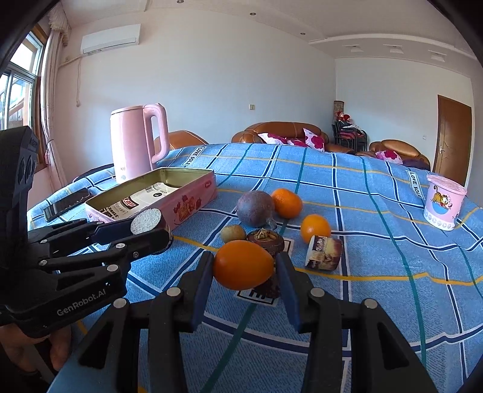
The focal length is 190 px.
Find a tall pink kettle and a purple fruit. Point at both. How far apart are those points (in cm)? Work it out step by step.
Tall pink kettle: pixel (135, 157), depth ≈ 42.6 cm
Purple fruit: pixel (255, 208), depth ≈ 21.7 cm
Offset in the image plane ≈ 33.7 cm
Depth offset = 42.6 − 21.7 = 20.9 cm
Straight-line distance = √(offset in the image plane² + depth offset²) = √(33.7² + 20.9²) = 39.7 cm
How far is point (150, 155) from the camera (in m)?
0.459
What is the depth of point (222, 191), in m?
0.350
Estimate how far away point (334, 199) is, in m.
0.303
